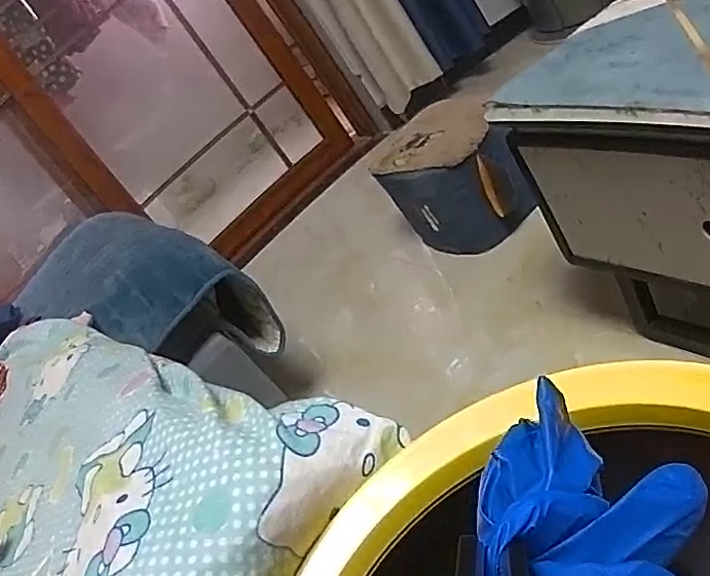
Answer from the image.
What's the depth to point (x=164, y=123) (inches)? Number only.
78.7
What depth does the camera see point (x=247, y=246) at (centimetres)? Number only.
212.0
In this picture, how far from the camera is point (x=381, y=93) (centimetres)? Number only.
211.1
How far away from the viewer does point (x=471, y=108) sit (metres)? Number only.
1.322
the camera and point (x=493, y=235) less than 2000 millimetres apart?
Yes.
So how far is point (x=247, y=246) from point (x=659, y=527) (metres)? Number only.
2.061
